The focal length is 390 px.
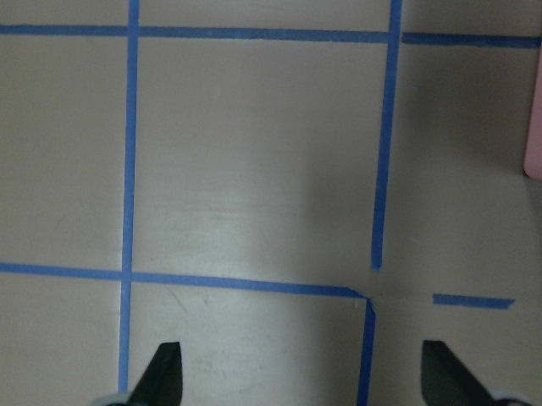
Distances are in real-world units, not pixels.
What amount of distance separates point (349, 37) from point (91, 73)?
0.794 ft

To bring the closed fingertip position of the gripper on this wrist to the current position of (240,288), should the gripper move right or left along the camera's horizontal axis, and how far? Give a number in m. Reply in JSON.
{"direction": "left", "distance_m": 0.043}

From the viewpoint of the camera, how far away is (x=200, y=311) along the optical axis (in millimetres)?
381

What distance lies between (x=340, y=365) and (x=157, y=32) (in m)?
0.358

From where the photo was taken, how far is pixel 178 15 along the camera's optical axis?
1.185 ft

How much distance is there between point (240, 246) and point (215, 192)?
56mm

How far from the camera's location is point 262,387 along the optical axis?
0.383 metres

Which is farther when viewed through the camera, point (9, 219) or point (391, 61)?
point (9, 219)

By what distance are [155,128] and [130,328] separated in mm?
198

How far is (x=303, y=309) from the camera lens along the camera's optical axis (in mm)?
374

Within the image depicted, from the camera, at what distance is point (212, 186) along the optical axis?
37.1cm

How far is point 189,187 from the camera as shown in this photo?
1.221 feet

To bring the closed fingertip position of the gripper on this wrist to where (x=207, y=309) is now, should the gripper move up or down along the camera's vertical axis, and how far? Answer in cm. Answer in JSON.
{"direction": "down", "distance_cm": 4.5}

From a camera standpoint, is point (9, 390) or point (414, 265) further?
point (9, 390)

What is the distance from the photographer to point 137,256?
381 mm

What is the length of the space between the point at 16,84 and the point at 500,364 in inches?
20.96

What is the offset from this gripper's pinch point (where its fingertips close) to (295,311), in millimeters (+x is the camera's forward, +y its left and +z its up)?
(214, -9, -45)

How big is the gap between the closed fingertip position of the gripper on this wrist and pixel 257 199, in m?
0.219

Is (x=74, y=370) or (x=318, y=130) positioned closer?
(x=318, y=130)

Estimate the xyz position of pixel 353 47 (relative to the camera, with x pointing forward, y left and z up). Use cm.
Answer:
(35.2, -7.2, 14.1)

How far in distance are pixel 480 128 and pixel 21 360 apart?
1.634 ft

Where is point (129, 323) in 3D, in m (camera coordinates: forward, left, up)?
(0.388, 0.142, -0.118)

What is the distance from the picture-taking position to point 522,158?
0.349m

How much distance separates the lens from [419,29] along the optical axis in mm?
347

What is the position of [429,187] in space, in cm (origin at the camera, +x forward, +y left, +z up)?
(35.7, -14.2, 1.6)
